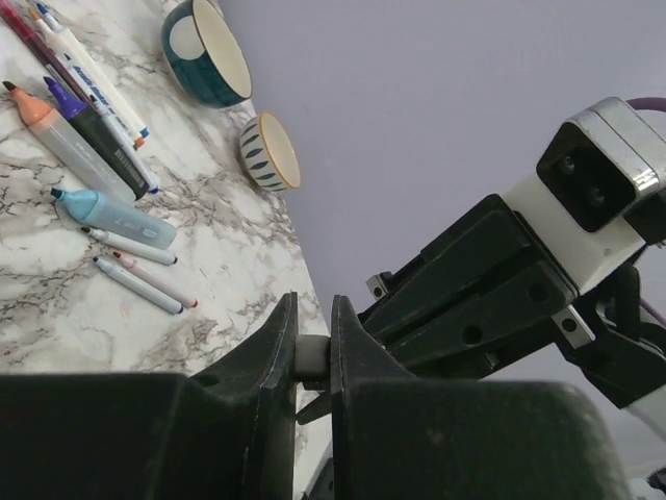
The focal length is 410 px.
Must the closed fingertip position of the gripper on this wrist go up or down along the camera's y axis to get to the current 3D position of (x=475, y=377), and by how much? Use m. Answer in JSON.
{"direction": "down", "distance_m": 0.042}

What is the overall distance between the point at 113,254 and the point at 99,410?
0.957 feet

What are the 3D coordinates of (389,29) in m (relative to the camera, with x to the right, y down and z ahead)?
(0.088, -0.367, 0.660)

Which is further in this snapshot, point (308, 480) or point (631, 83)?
point (631, 83)

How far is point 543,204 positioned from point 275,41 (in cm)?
66.0

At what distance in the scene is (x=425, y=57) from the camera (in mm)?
649

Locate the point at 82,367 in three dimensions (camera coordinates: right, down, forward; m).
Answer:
(-0.152, 0.067, 0.243)

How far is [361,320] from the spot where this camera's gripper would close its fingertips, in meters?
0.075

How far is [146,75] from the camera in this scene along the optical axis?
405 mm

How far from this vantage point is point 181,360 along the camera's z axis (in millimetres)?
326

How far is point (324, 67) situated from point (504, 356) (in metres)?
0.621

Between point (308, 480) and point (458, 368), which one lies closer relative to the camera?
point (458, 368)

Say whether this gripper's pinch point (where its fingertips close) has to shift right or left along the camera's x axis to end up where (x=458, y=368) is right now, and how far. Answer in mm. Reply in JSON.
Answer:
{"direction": "right", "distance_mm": 67}

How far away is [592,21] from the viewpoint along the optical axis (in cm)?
58.4

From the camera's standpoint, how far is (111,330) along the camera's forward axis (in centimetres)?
27.1

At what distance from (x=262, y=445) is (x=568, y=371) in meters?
0.681

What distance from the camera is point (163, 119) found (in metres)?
0.411

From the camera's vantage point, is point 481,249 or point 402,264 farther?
point 402,264

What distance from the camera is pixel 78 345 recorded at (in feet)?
0.803

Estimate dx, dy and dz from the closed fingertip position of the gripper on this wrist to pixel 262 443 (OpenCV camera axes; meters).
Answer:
(-0.006, 0.012, -0.082)

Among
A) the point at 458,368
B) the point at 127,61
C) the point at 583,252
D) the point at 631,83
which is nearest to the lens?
the point at 583,252

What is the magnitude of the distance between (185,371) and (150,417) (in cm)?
31.9

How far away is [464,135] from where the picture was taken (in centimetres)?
64.3

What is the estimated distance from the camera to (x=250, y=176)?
1.876ft

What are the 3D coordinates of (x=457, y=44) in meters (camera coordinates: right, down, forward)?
(0.191, -0.331, 0.636)

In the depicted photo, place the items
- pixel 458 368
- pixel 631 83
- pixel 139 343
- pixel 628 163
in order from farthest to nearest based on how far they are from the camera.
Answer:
pixel 631 83, pixel 139 343, pixel 458 368, pixel 628 163

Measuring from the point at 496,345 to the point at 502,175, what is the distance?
504mm
